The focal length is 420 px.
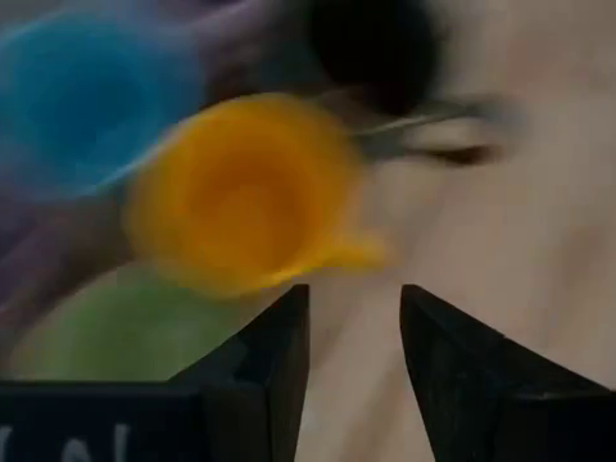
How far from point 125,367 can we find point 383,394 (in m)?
0.183

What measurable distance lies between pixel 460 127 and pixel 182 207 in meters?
0.267

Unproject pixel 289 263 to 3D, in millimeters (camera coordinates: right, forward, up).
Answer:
(-8, 189, -15)

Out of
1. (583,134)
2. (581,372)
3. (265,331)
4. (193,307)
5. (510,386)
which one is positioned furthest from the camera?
(583,134)

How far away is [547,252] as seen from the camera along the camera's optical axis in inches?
13.52

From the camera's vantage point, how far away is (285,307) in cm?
9.0

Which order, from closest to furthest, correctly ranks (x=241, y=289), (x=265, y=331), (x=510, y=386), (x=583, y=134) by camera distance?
(x=510, y=386), (x=265, y=331), (x=241, y=289), (x=583, y=134)

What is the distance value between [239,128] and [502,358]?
6.23 inches

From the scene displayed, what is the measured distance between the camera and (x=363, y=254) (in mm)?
202

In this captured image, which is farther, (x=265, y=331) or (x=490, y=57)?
(x=490, y=57)

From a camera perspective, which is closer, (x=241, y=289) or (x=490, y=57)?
(x=241, y=289)

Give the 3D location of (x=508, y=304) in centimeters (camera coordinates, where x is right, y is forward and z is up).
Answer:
(16.4, 33.2, -6.0)

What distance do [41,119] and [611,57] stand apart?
1.552ft

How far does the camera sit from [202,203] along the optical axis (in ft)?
0.640

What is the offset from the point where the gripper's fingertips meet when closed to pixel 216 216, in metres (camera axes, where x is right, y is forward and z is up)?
(-0.058, 0.089, 0.027)

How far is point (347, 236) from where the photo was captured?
7.58 inches

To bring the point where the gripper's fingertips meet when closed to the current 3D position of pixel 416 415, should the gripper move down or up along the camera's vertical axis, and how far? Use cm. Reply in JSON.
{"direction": "down", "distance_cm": 11.9}

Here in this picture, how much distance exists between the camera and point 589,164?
36.3 centimetres

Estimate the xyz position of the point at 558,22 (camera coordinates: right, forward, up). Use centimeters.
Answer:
(24.3, 39.1, 20.2)

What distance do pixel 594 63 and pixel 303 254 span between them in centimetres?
37.9

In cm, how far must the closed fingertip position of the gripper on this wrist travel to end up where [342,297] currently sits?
21.6

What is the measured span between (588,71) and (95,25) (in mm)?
414

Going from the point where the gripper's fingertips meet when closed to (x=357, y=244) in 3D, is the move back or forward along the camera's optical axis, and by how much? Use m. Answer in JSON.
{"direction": "forward", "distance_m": 0.090}

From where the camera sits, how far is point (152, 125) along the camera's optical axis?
19.7 cm

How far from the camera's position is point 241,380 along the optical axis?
0.061 m

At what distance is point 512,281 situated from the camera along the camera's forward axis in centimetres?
33.6
